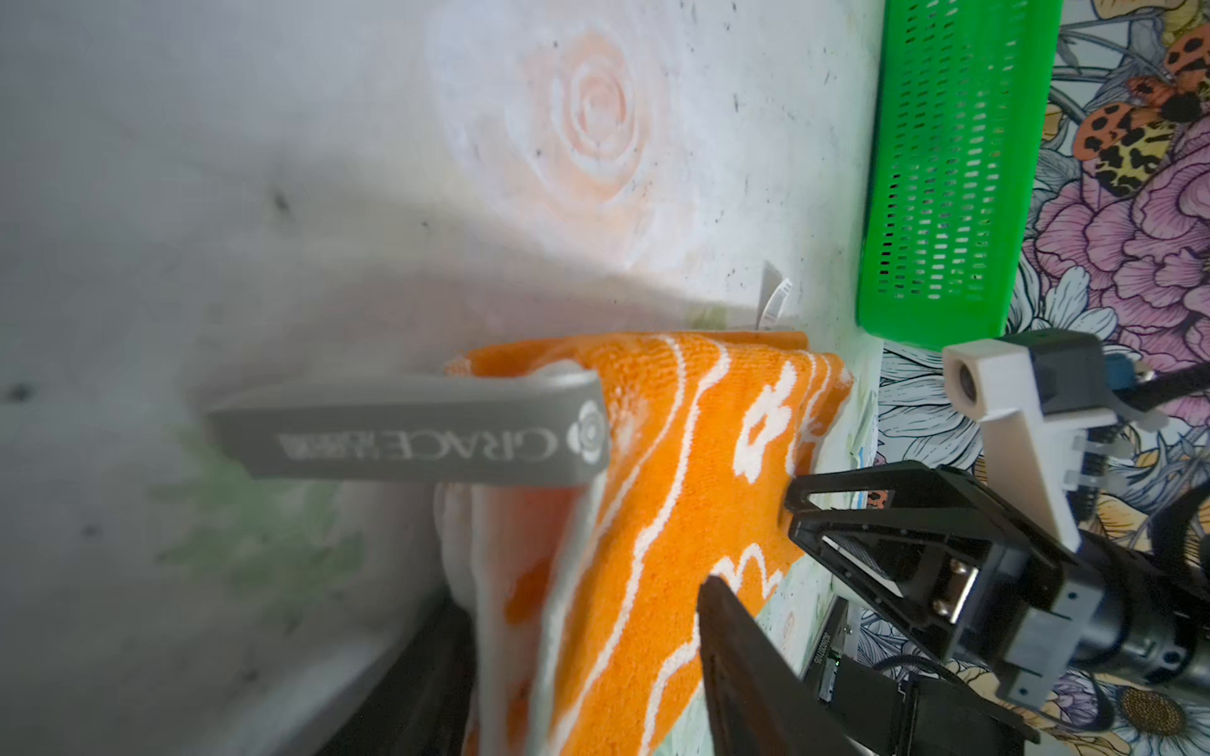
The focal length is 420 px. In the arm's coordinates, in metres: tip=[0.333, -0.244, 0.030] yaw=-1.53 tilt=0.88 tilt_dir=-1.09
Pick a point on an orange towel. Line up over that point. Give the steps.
Orange towel: pixel (599, 673)
Going straight down, the gripper lands at: (583, 607)
Offset right in the picture ~ 0.008 m
Offset up in the picture ~ -0.021 m
Picture right, in the arm's axes = (cos(yaw), sin(yaw)) = (cos(-1.53), sin(-1.53)) = (0.041, -0.999)
Picture up, in the arm's axes = (-sin(yaw), cos(yaw)) = (0.999, 0.041)
Move = offset right * picture right + offset up * picture up = 0.008 * (0.041, -0.999) + (-0.021) * (0.999, 0.041) = (-0.021, -0.009) m
New position = tip + move = (0.333, -0.244) + (-0.021, -0.009) = (0.312, -0.253) m
Length of the move = sqrt((-0.021)**2 + (-0.009)**2) = 0.023 m
Lined up already (within 0.02 m)? 0.023 >= 0.02, so no
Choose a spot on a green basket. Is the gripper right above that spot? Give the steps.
Green basket: pixel (968, 53)
Going straight down, the gripper lands at: (583, 607)
Offset right in the picture ~ 0.361 m
Offset up in the picture ~ 0.227 m
Picture right, in the arm's axes = (cos(yaw), sin(yaw)) = (cos(-1.53), sin(-1.53)) = (0.041, -0.999)
Picture up, in the arm's axes = (-sin(yaw), cos(yaw)) = (0.999, 0.041)
Move = offset right * picture right + offset up * picture up = 0.361 * (0.041, -0.999) + 0.227 * (0.999, 0.041) = (0.242, -0.351) m
New position = tip + move = (0.333, -0.244) + (0.242, -0.351) = (0.575, -0.595) m
Length of the move = sqrt(0.242**2 + (-0.351)**2) = 0.426 m
Lined up (within 0.02 m)? 0.426 >= 0.02, so no
